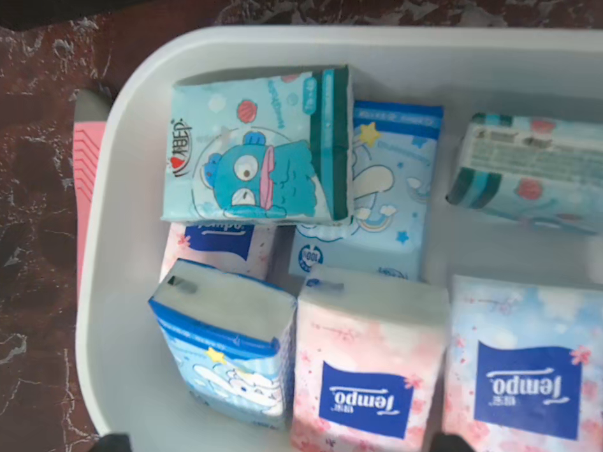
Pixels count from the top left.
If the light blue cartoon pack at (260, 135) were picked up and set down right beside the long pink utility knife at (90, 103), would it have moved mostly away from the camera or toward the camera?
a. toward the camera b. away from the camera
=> b. away from the camera
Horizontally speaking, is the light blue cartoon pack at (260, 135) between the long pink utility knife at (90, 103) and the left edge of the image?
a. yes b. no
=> b. no
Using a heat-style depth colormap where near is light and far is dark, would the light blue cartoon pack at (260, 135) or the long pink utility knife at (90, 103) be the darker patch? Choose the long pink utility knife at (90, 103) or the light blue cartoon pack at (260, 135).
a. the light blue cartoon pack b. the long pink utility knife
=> b. the long pink utility knife
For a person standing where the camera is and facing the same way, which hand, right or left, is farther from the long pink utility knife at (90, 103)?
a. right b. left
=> a. right
